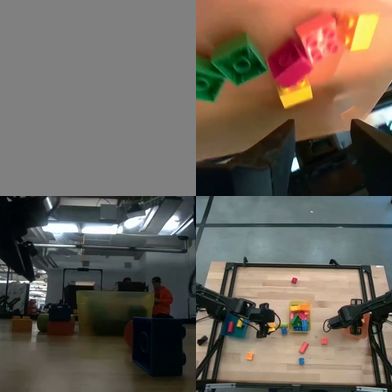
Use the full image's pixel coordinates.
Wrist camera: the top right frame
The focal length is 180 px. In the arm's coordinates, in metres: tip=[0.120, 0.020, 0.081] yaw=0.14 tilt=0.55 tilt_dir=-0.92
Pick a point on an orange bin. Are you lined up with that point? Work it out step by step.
Orange bin: pixel (217, 116)
Spot straight below the gripper: (299, 65)
Error right in the picture ≈ -0.093 m
Error up in the picture ≈ -0.069 m
Picture right, in the arm's axes = (cos(yaw), sin(yaw)) = (cos(0.14), sin(0.14)) = (0.990, 0.140)
Picture up, in the arm's axes = (-sin(yaw), cos(yaw)) = (-0.140, 0.990)
Move = error right × picture right + error up × picture up = -0.093 × (0.990, 0.140) + (-0.069) × (-0.140, 0.990) = (-0.082, -0.081) m
Target = tip + move = (0.120, 0.020) + (-0.082, -0.081) = (0.038, -0.061) m
Length of the move = √((-0.082)² + (-0.081)²) = 0.115 m
Lined up (within 0.02 m)? 0.115 ≥ 0.02, so no
